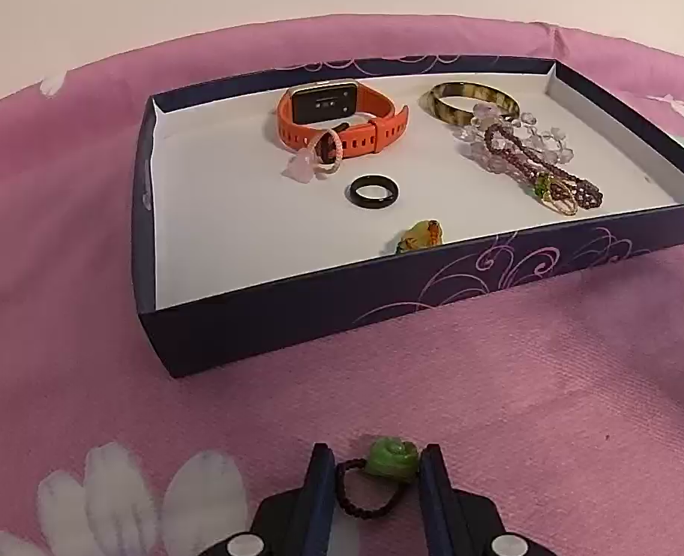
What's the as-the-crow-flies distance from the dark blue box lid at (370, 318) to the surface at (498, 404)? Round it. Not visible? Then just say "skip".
Best guess: 0.05m.
